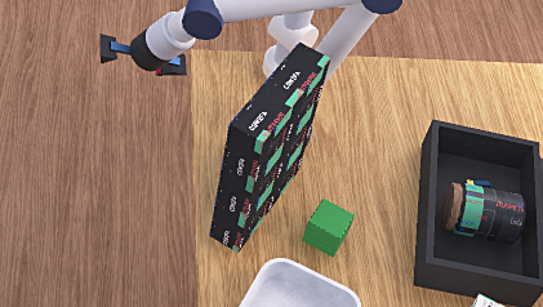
In this image, which is closer: point column 34, row 298 or the jar at column 484, row 213?
Answer: the jar at column 484, row 213
Compare the block at column 328, row 227 with point column 63, row 38: which one is closer to the camera?
Answer: the block at column 328, row 227
What is the depth separation between point column 501, row 236 and point column 227, row 31, the farther of the two? [meters] A rough figure will do.
Answer: 1.3 m
How far is point column 343, row 292 from where the picture was taken? [meters] A rough figure will do.
Answer: 1.4 m
Distance between point column 63, row 38 and the block at column 328, row 227 please
[meters] A rough figure will do.
Answer: 1.4 m
Which sits further from the lens, point column 428, row 139 or point column 317, row 26?
Answer: point column 317, row 26
